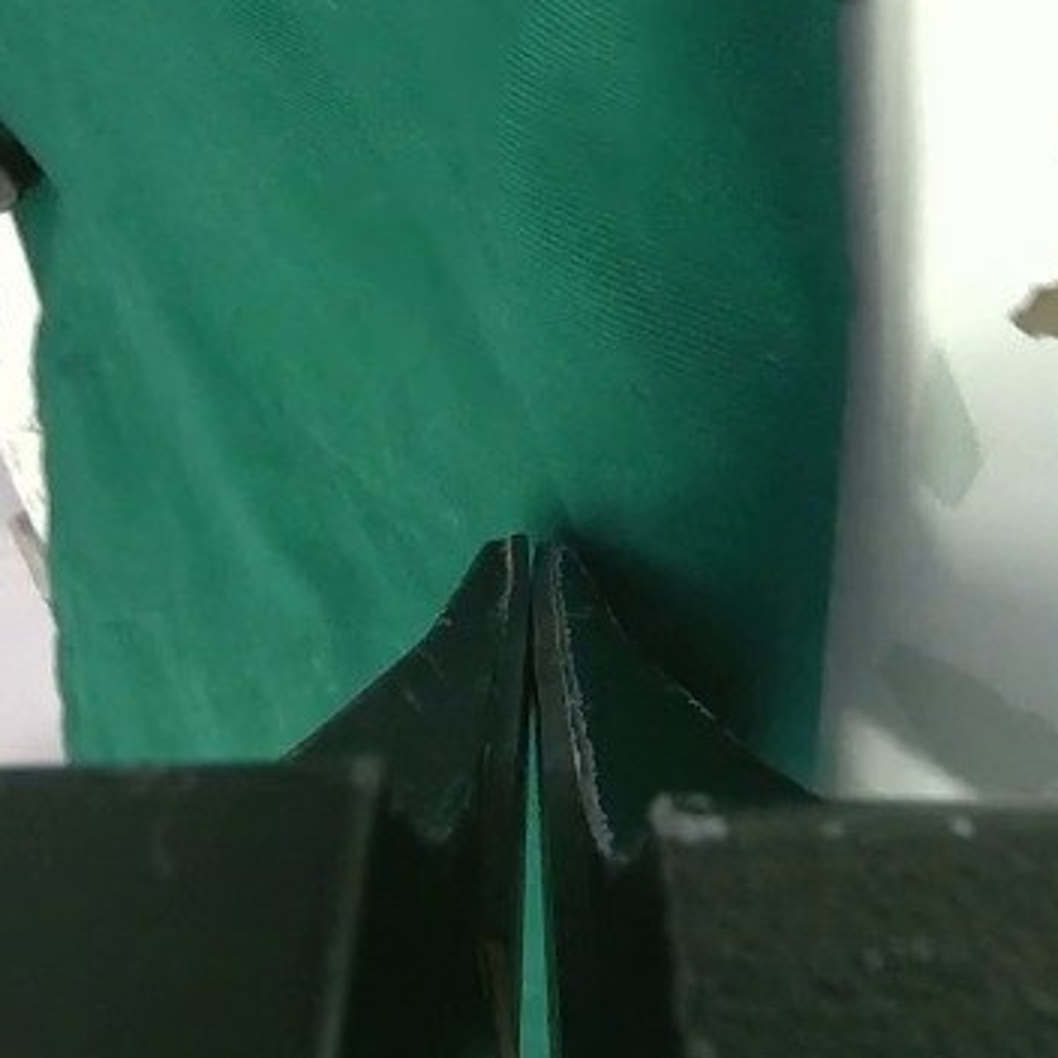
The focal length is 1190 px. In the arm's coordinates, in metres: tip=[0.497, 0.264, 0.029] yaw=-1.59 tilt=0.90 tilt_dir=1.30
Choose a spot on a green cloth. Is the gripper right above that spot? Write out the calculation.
Green cloth: at (395, 25)
Where the gripper would land: (588, 531)
Error right in the picture ≈ -0.029 m
Error up in the picture ≈ 0.059 m
Picture right, in the arm's axes = (cos(yaw), sin(yaw)) = (cos(-1.59), sin(-1.59)) = (-0.019, -1.000)
Picture up, in the arm's axes = (-sin(yaw), cos(yaw)) = (1.000, -0.019)
Move = error right · picture right + error up · picture up = -0.029 · (-0.019, -1.000) + 0.059 · (1.000, -0.019) = (0.060, 0.028) m
New position = tip + move = (0.497, 0.264) + (0.060, 0.028) = (0.557, 0.292) m
Distance to move = √(0.060² + 0.028²) = 0.066 m
Lined up (within 0.02 m)? 0.066 ≥ 0.02, so no
